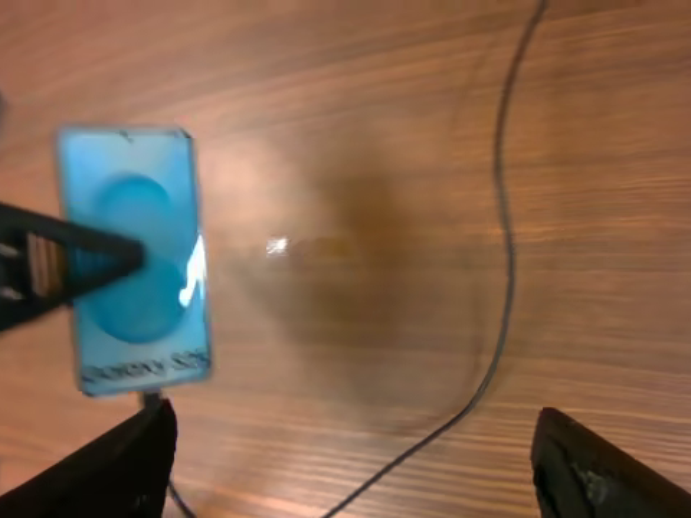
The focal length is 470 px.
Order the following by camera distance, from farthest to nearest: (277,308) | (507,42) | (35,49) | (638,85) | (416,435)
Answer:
(35,49) → (277,308) → (416,435) → (507,42) → (638,85)

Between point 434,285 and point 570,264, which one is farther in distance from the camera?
point 434,285

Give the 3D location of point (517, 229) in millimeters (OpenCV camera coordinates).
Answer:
(123, -21, 331)

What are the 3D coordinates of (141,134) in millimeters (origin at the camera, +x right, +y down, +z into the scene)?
(-113, -69, 260)

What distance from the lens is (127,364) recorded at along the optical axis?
10.05 inches

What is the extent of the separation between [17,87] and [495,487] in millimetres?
644

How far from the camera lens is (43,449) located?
0.542m

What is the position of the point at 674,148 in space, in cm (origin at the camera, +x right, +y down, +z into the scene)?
(21.1, -7.1, 29.3)

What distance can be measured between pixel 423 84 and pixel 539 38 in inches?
3.35

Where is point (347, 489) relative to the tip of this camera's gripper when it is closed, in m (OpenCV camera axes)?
(0.000, 0.158, 0.294)

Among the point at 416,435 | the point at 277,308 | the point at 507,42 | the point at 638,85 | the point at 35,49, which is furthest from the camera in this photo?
the point at 35,49

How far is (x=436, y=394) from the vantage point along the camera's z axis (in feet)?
1.172

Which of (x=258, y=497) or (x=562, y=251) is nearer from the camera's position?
(x=562, y=251)

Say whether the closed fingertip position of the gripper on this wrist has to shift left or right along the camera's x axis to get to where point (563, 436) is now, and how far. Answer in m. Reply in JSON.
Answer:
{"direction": "right", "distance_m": 0.037}

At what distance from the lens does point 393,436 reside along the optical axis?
1.221ft

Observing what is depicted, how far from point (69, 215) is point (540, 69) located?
31.2cm

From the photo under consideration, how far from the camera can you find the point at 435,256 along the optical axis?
35.5cm

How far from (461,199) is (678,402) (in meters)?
0.195

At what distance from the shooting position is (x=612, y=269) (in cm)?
30.8

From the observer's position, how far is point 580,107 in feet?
1.028

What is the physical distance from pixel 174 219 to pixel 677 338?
1.049 ft

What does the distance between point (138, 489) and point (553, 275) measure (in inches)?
11.94

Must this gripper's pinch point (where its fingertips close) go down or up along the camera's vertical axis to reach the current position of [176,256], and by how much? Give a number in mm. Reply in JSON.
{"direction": "up", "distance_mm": 36}

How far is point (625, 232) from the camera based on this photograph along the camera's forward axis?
0.305m

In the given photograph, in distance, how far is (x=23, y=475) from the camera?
1.832 ft

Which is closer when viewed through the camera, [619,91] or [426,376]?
[619,91]

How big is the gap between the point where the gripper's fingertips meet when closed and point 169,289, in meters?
0.197
